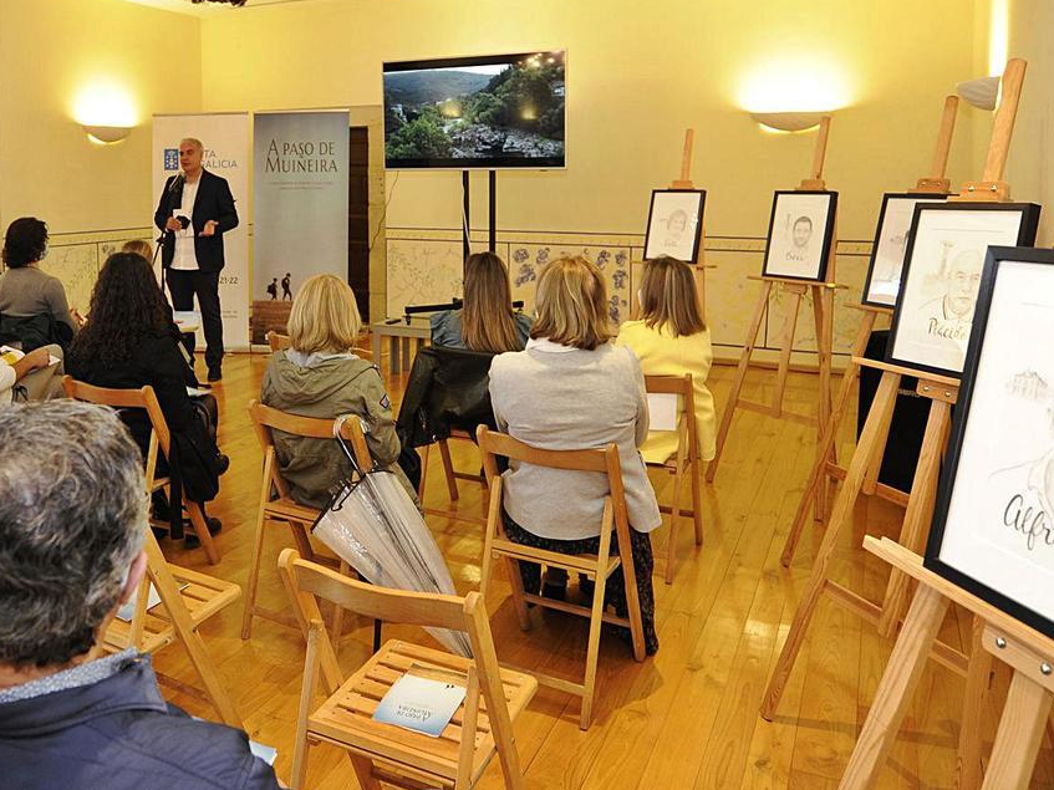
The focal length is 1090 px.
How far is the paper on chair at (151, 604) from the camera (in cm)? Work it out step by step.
Opposite edges: (120, 619), (183, 581)
Actual size ≈ 19.3 cm
Apparent size = sqrt((183 - 120)^2 + (619 - 581)^2) = 74 px
Depth = focal length * actual size / apparent size = 1090 * 19.3 / 74 = 284.3 cm
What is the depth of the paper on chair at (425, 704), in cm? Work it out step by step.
Opposite edges: (385, 693), (456, 712)
Actual size ≈ 15.1 cm
Apparent size = sqrt((456 - 385)^2 + (712 - 693)^2) = 73 px
Depth = focal length * actual size / apparent size = 1090 * 15.1 / 73 = 225.5 cm
